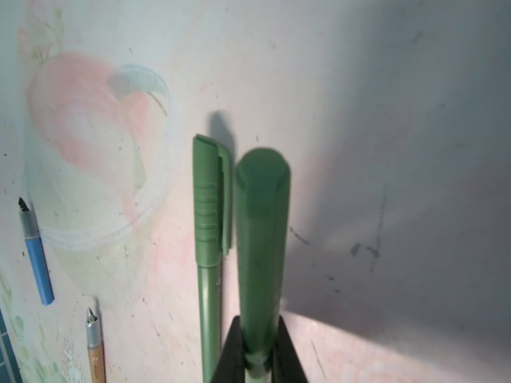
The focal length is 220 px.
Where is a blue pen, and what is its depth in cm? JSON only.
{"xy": [27, 215], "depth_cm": 23.4}
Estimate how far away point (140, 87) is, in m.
0.121
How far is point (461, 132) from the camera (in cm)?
6.2
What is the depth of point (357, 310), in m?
0.086
